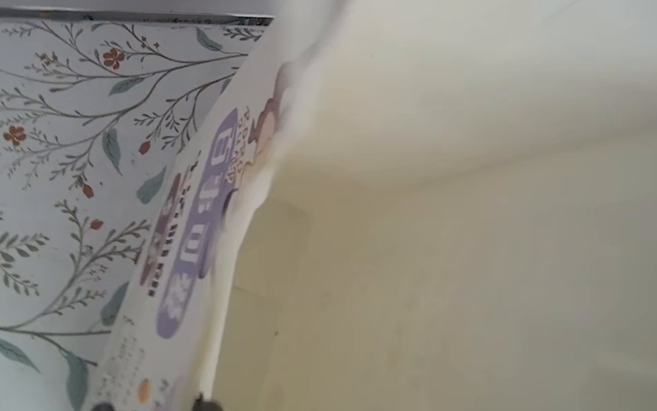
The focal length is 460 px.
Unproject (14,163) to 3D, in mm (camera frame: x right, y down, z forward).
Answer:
(-216, -26, 276)

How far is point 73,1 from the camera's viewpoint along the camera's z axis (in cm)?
31.5

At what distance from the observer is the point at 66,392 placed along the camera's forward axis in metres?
0.276

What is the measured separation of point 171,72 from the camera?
0.336 metres

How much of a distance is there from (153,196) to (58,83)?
0.108 metres

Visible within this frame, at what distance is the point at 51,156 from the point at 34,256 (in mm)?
68

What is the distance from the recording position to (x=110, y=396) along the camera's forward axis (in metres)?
0.103

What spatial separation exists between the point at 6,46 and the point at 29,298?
0.176 metres

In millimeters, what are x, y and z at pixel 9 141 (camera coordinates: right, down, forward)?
(-221, -41, 277)

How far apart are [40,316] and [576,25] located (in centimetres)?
30.2

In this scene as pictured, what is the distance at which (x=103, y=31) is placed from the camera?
1.041 feet

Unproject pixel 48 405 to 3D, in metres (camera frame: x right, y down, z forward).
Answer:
(-0.177, 0.124, 0.270)

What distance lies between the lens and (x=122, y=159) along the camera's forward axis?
0.311 m

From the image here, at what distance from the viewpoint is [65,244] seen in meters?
0.286

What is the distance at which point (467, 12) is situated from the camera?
12.4 centimetres

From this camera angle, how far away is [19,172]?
0.278 meters
